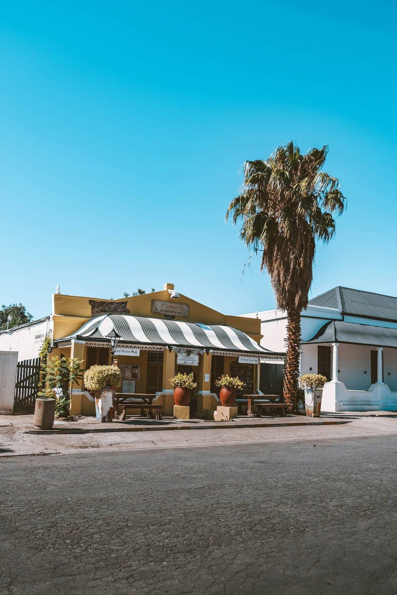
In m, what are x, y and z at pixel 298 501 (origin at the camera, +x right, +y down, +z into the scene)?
(1.26, 2.57, 6.22)

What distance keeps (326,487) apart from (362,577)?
3.21 metres

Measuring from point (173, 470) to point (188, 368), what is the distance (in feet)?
46.8

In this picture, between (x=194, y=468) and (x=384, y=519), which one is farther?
(x=194, y=468)

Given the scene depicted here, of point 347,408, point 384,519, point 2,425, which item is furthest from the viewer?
point 347,408

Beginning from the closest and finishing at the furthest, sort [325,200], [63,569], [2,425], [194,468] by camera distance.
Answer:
[63,569], [194,468], [2,425], [325,200]

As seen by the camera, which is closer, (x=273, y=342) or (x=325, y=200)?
(x=325, y=200)

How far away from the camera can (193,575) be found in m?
3.86

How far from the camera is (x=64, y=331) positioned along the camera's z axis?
19.4 meters

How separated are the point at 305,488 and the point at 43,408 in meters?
8.54

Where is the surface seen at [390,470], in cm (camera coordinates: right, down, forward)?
(333, 300, 854)

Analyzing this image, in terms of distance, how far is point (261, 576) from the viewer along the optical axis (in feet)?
12.7

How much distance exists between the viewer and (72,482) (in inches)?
277

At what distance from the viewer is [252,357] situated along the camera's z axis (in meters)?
21.3

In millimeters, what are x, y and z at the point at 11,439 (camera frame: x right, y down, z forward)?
(-4497, 3410, 11836)

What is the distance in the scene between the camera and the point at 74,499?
19.7ft

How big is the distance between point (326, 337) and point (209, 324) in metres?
6.78

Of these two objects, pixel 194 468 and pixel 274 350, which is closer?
pixel 194 468

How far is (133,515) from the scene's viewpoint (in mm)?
5414

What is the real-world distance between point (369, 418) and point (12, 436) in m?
15.2

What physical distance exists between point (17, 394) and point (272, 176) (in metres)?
13.0

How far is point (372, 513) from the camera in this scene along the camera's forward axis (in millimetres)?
5719

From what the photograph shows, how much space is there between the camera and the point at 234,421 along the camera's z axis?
17.7 m
